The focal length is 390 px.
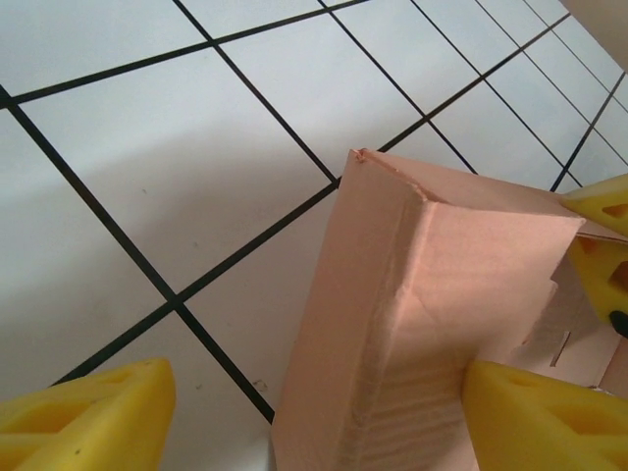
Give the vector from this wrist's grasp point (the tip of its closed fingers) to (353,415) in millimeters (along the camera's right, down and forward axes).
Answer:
(8, 4, -10)

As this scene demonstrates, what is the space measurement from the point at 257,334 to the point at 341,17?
0.225 meters

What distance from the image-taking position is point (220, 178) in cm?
17.3

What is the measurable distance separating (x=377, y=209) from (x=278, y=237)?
9.6cm

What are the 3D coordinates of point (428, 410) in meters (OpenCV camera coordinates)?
(0.027, 0.040, 0.090)

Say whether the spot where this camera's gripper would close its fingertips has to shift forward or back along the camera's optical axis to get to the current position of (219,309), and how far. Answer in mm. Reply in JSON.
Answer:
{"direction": "forward", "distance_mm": 55}

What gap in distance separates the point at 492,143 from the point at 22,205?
28.0 centimetres

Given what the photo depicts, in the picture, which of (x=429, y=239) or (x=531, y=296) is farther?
(x=531, y=296)

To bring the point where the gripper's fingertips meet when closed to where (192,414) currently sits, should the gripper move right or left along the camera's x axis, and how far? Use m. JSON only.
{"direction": "left", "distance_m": 0.042}

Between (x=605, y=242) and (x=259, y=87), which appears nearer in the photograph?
(x=605, y=242)

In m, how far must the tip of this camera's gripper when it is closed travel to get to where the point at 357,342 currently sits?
0.019

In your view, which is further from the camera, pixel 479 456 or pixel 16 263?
pixel 16 263

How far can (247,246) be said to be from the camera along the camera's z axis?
165mm

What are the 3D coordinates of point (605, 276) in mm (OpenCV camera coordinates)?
(92, 12, 120)

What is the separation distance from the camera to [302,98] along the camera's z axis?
0.216m

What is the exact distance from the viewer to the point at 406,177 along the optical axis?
0.254 feet

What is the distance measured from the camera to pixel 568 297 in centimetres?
14.5

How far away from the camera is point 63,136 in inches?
5.93

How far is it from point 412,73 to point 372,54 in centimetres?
3.3

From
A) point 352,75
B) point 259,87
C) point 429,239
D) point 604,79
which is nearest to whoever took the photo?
point 429,239

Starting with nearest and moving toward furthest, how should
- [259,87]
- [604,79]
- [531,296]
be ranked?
[531,296] → [259,87] → [604,79]

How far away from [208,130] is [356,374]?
139 millimetres

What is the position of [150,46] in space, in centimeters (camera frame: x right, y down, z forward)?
(-7.8, -9.3, 18.6)

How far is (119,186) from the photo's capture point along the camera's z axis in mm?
152

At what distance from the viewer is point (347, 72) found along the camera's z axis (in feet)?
0.798

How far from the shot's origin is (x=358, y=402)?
3.19 inches

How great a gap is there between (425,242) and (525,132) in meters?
0.294
